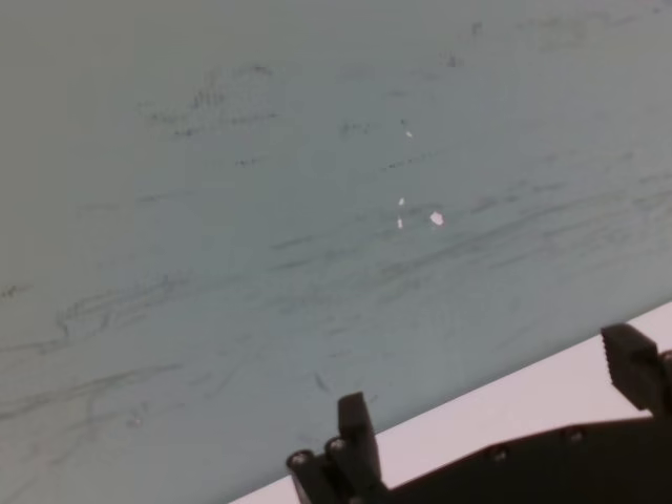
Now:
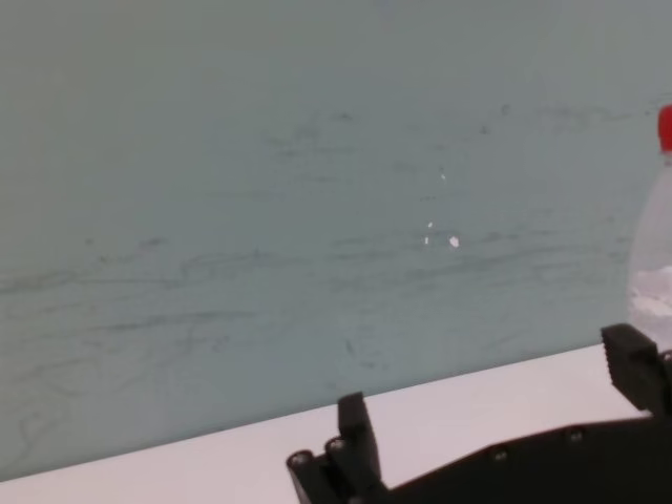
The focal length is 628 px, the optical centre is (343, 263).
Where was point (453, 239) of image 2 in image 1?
[434, 216]
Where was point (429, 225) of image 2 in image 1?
[401, 201]
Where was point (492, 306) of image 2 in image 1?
[497, 293]
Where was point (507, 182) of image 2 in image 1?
[494, 128]
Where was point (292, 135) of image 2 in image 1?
[188, 105]
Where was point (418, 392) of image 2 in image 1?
[420, 425]
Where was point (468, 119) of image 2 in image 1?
[431, 49]
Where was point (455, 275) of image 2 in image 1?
[444, 263]
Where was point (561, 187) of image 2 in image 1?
[562, 125]
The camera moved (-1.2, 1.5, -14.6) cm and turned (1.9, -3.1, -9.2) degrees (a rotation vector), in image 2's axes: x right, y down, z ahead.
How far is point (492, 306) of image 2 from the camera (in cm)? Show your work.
In image 1: (497, 293)
Lens distortion: small
Corrected for the turn = (497, 293) rotated by (-1.9, 3.1, 9.2) degrees = (525, 342)
Disparity in y = 342 - 306 = 36 px
Pixels from centre = 342 - 263 = 79 px
Depth = (focal length · move down - pixels from centre · move ahead) / disparity = (628 · 1.5 - 79 · (-14.6)) / 36 = (942 - (-1153.4)) / 36 = 2095.4 / 36 = 58.2 cm
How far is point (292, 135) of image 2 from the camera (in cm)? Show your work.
In image 1: (188, 105)
Lens distortion: small
Corrected for the turn = (188, 105) rotated by (-1.9, 3.1, 9.2) degrees = (250, 109)
Disparity in x = 250 - 292 = -42 px
Pixels from centre = 250 - 343 = -93 px
Depth = (focal length · move right - pixels from centre · move ahead) / disparity = (628 · (-1.2) - (-93) · (-14.6)) / (-42) = (-753.6 - 1357.8) / (-42) = -2111.4 / (-42) = 50.3 cm
